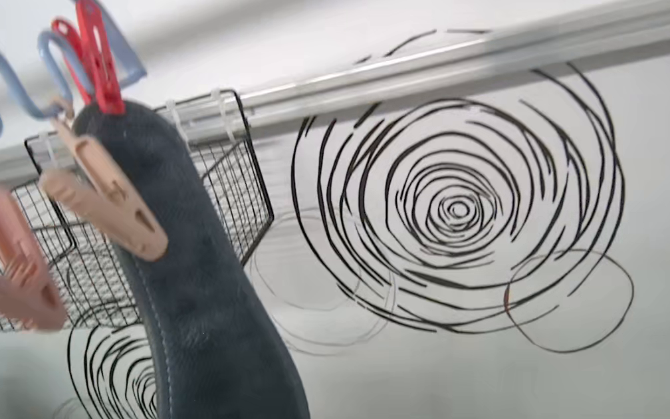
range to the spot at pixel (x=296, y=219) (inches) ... 19.9
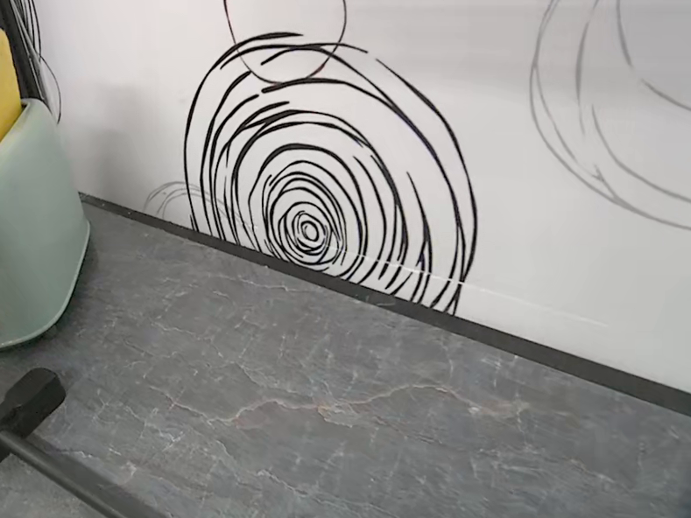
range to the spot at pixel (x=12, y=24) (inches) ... 27.0
